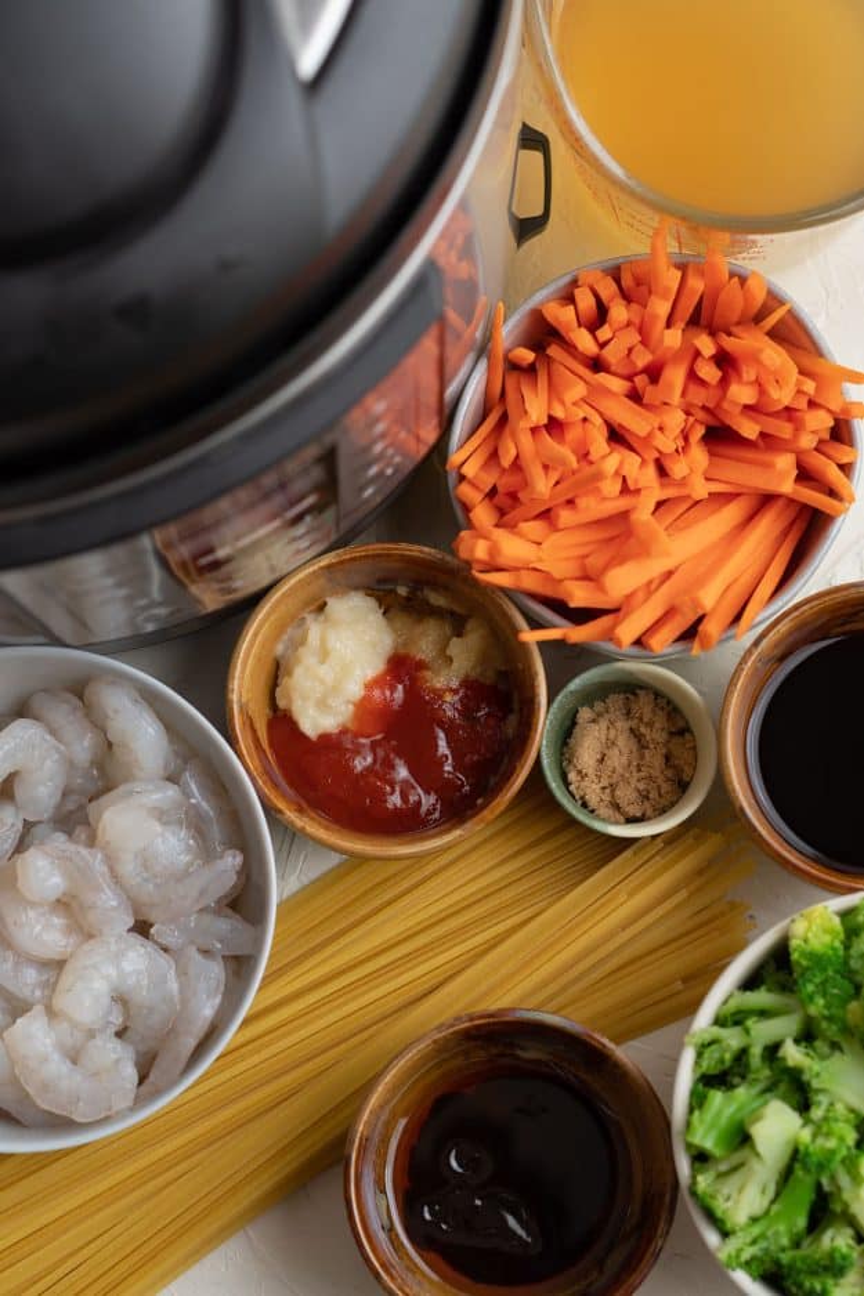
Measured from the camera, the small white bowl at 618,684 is seventy-four centimetres away.
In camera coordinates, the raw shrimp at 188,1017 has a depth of sixty-nine centimetres.
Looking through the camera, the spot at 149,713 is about seventy-one centimetres away.
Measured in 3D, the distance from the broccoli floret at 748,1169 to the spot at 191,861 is eighteen centimetres.
